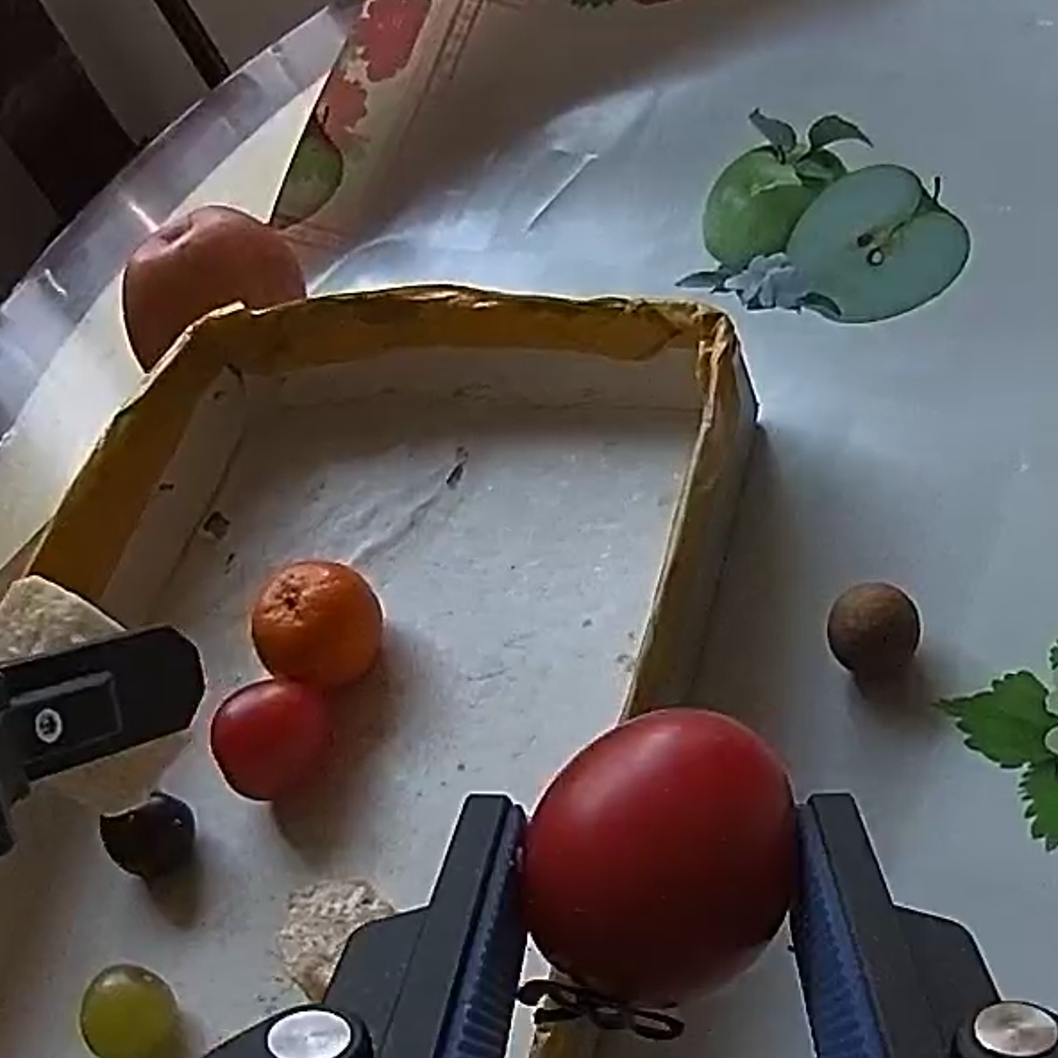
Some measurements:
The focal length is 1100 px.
Would light from a torch held at the red tomato at (656, 849) have to travel left or right across the picture to reach the small brown round longan-like fruit at (874, 624)?
right
Which direction, left or right, is a sideways-moving arm going if it passes over the small brown round longan-like fruit at (874, 624) before the red tomato at (656, 849)?
left
For which would a laser rangefinder at the camera measure a shorter light flight time: the red tomato at (656, 849) or the small brown round longan-like fruit at (874, 624)?
the red tomato
